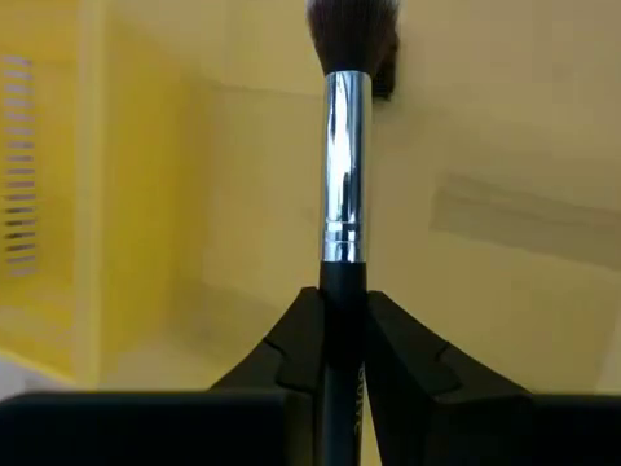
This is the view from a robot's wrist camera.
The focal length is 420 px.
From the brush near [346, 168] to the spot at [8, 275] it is 21.6 cm.
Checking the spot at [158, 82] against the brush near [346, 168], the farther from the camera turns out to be the spot at [158, 82].
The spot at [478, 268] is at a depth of 16.1 cm.
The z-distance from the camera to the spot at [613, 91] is 13.7 cm.
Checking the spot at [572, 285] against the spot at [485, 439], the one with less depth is the spot at [485, 439].
